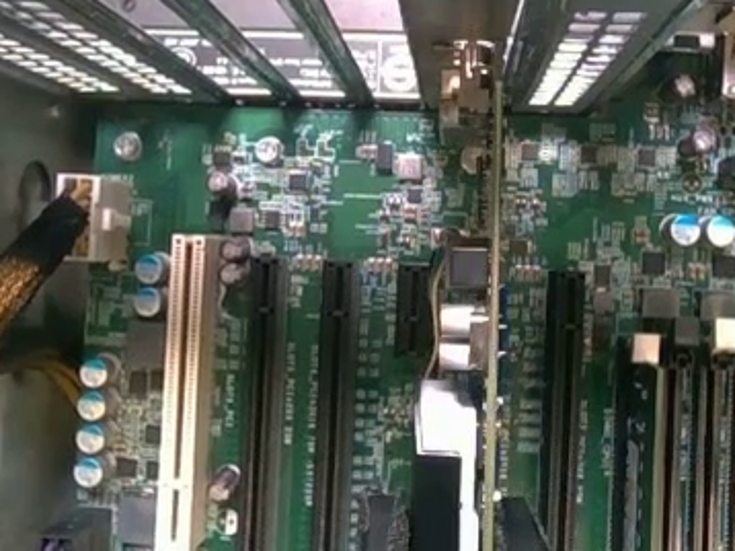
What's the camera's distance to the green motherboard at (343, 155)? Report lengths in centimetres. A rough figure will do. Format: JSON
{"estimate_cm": 23}
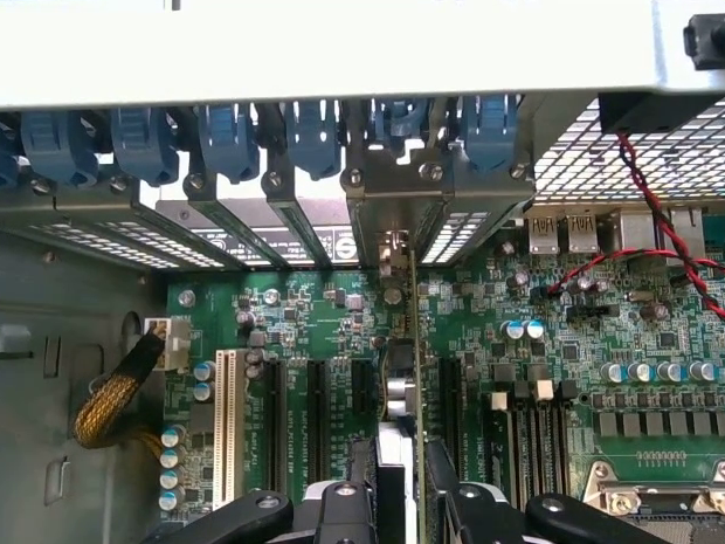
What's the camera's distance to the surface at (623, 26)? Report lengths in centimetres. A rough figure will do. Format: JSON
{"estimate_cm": 8}
